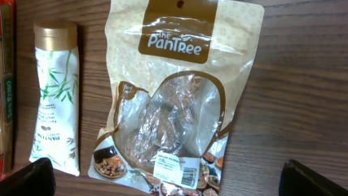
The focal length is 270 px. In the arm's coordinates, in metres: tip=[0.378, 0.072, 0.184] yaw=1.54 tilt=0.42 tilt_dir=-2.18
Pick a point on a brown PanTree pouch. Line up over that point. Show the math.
Brown PanTree pouch: at (172, 86)
Going straight down, the gripper lands at: (230, 77)
Gap right in the picture ≈ -0.056 m
Gap up in the picture ≈ -0.012 m
Picture right, in the arm's axes = (cos(yaw), sin(yaw)) = (cos(1.54), sin(1.54)) = (0.031, 1.000)
Picture up, in the arm's axes = (-sin(yaw), cos(yaw)) = (-1.000, 0.031)
Move = gap right × picture right + gap up × picture up = -0.056 × (0.031, 1.000) + (-0.012) × (-1.000, 0.031) = (0.010, -0.056) m
Target = tip + move = (0.378, 0.072) + (0.010, -0.056) = (0.388, 0.016) m
Distance to move = √(0.010² + (-0.056)²) = 0.057 m
Lined up to begin with (within 0.02 m)? 0.057 ≥ 0.02, so no
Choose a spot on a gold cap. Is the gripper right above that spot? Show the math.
Gold cap: at (55, 36)
Going straight down, the gripper lands at: (230, 77)
Gap right in the picture ≈ -0.188 m
Gap up in the picture ≈ 0.036 m
Picture right, in the arm's axes = (cos(yaw), sin(yaw)) = (cos(1.54), sin(1.54)) = (0.031, 1.000)
Picture up, in the arm's axes = (-sin(yaw), cos(yaw)) = (-1.000, 0.031)
Move = gap right × picture right + gap up × picture up = -0.188 × (0.031, 1.000) + 0.036 × (-1.000, 0.031) = (-0.042, -0.187) m
Target = tip + move = (0.378, 0.072) + (-0.042, -0.187) = (0.336, -0.115) m
Distance to move = √((-0.042)² + (-0.187)²) = 0.192 m
Lined up (within 0.02 m)? 0.192 ≥ 0.02, so no
